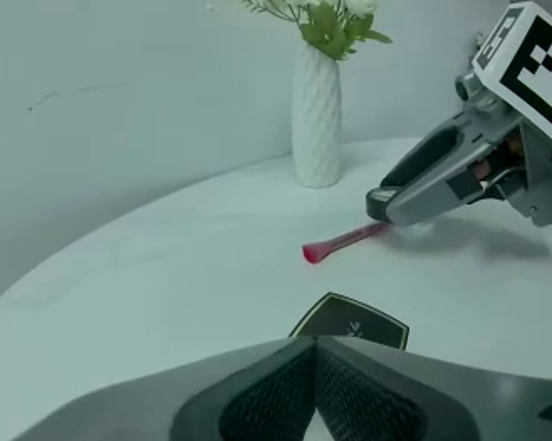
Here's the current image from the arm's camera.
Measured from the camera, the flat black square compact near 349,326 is 149 mm away.
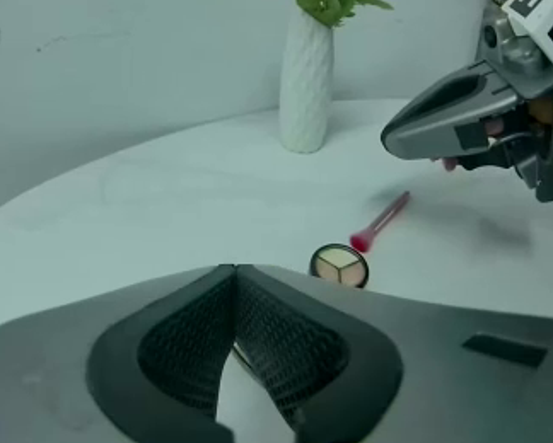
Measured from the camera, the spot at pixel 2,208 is 235 mm away.
